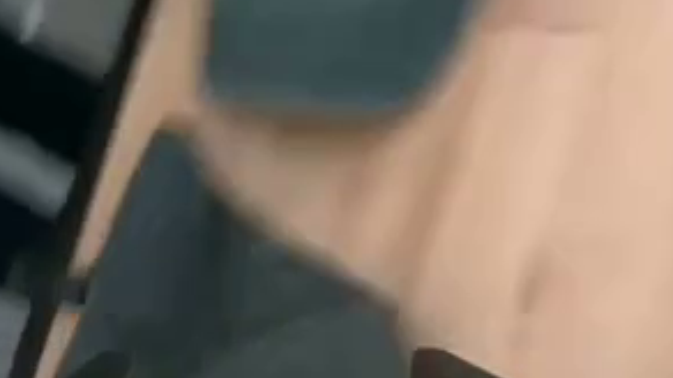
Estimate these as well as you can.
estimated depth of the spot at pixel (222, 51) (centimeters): 39.9
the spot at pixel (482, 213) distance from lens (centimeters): 35.1
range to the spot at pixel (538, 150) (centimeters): 35.2
